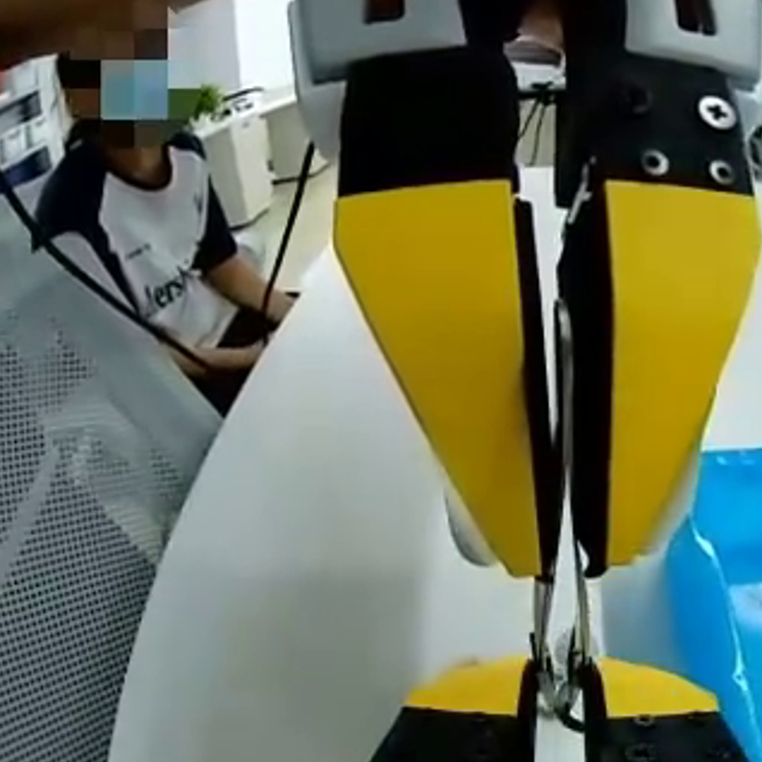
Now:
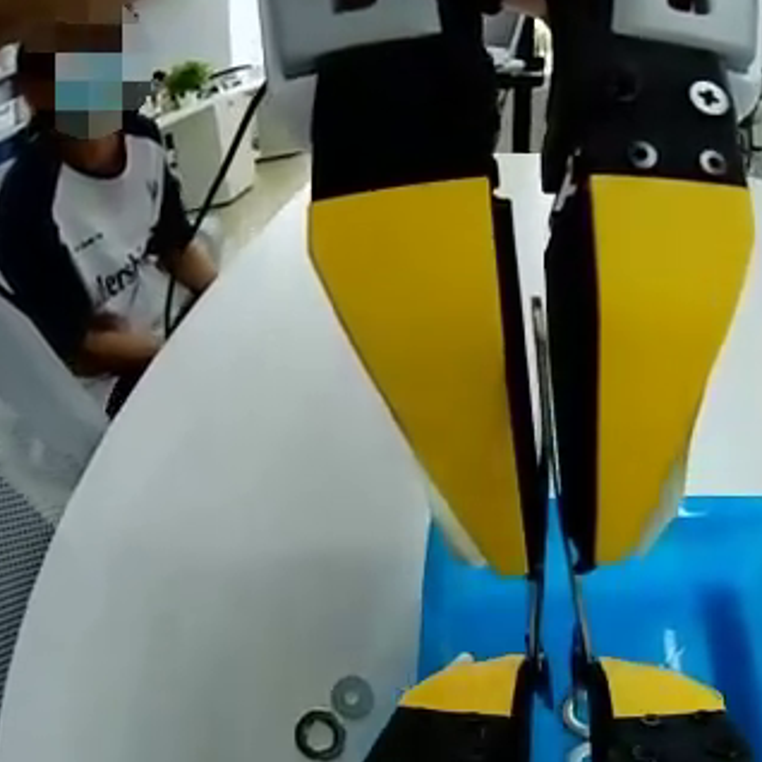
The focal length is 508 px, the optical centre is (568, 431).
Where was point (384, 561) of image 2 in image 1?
hidden
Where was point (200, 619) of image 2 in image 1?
[381, 601]
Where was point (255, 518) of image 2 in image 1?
[425, 500]
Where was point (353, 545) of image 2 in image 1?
hidden
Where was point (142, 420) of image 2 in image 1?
[261, 415]
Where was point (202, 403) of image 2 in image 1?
[331, 397]
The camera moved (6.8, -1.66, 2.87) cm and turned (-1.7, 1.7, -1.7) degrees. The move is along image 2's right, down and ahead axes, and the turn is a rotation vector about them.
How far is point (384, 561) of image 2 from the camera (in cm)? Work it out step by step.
Match in image 1: hidden, so can't triangulate
Depth by eye ≈ 19.0 cm
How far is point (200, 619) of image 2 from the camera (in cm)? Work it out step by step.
Match in image 1: (381, 601)
Lens distortion: too large to triangulate
Depth by eye ≈ 15.7 cm
